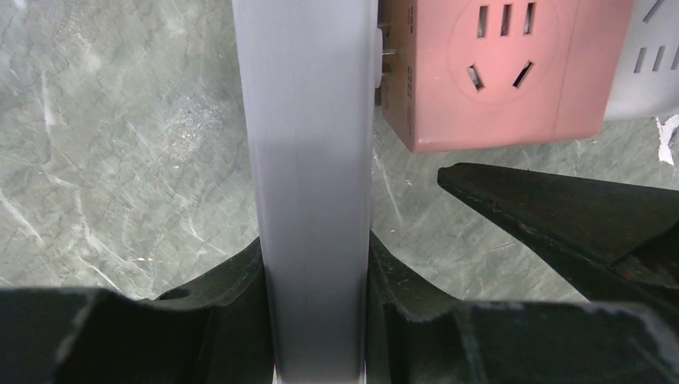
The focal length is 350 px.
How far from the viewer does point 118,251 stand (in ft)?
0.570

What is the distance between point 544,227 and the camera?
92mm

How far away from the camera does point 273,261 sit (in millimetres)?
94

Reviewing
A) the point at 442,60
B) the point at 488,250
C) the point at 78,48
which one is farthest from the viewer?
the point at 488,250

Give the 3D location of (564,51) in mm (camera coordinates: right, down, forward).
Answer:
(62, -39, 94)

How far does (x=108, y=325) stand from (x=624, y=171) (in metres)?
0.251

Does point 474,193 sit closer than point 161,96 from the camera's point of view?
Yes

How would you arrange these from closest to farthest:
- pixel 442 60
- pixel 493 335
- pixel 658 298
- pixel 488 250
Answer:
pixel 493 335, pixel 658 298, pixel 442 60, pixel 488 250

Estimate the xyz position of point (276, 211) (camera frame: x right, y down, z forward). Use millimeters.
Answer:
(-16, 4, 87)

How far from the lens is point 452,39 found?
0.091 metres

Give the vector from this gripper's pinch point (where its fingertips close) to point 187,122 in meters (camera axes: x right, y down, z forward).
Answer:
(-0.061, -0.049, 0.003)

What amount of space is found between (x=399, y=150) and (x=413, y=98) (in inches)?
2.98

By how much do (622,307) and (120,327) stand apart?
5.5 centimetres

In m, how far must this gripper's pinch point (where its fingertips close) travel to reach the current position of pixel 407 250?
0.070

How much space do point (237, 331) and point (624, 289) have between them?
0.088 m

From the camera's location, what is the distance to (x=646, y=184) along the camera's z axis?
20.4 centimetres

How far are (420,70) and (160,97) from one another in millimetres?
112

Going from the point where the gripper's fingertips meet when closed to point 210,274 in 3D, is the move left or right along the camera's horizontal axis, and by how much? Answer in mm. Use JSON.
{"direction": "left", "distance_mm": 29}

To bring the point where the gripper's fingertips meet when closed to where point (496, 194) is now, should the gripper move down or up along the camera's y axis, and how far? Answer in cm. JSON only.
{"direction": "up", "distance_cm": 1.7}

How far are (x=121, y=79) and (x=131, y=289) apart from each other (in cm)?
11.0

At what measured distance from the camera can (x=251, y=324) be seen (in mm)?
89

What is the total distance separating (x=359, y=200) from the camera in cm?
8.7

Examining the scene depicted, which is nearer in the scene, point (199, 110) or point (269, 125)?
point (269, 125)

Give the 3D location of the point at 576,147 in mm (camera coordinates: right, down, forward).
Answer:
(129, -25, 187)

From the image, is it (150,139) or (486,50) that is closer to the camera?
(486,50)

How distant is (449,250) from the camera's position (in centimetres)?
20.4

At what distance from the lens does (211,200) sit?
0.170m
